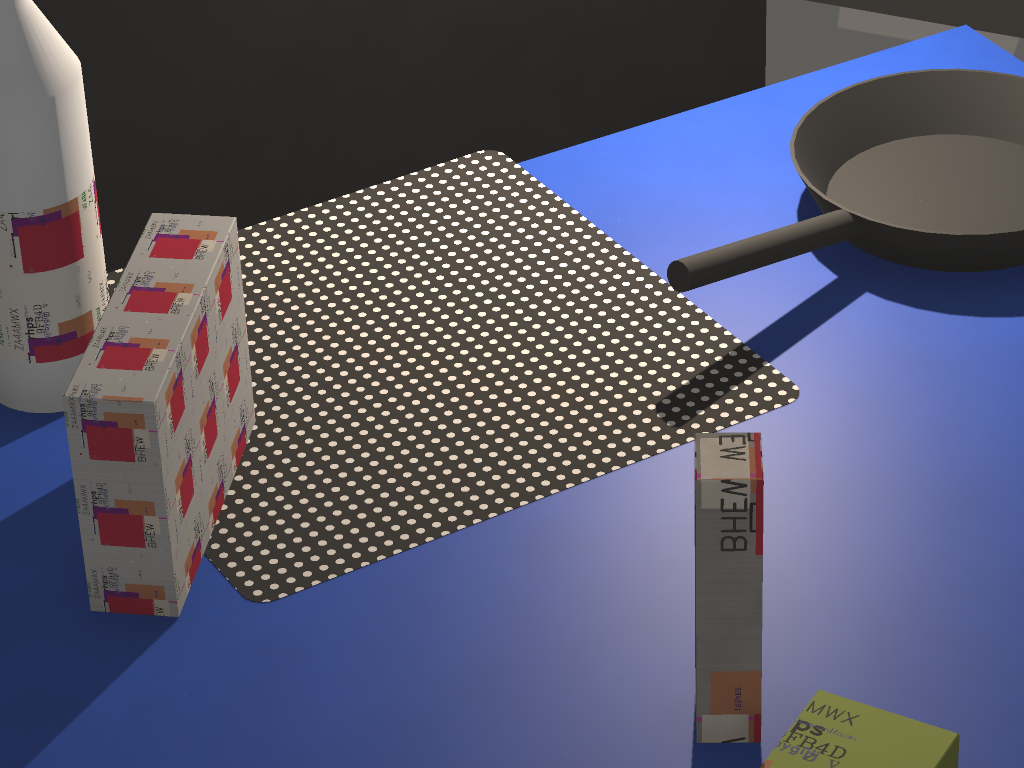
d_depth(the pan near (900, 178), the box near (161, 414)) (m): 0.47
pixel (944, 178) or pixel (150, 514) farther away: pixel (944, 178)
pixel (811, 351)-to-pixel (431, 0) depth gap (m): 0.50
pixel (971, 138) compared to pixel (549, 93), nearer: pixel (971, 138)
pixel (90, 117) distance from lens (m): 2.59
